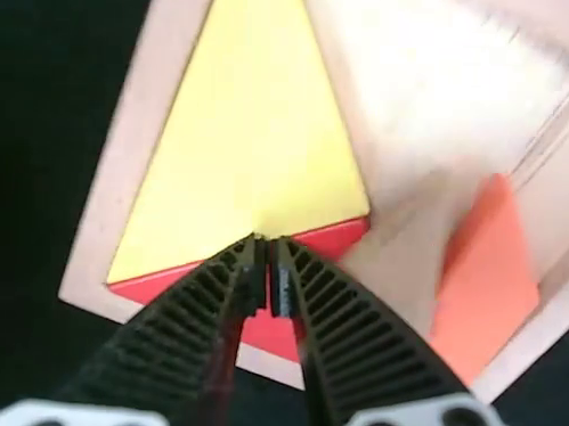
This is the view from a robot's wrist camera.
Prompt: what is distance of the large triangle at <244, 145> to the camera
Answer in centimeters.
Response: Around 11.2 centimeters.

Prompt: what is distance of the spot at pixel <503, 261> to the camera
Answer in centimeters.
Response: Around 12.2 centimeters.

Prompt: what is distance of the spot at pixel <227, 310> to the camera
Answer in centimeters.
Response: Around 10.2 centimeters.

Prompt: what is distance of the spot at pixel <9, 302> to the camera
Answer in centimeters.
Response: Around 14.7 centimeters.

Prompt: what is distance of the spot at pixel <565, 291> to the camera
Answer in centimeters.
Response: Around 12.4 centimeters.

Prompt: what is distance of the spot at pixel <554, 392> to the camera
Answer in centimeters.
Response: Around 15.3 centimeters.

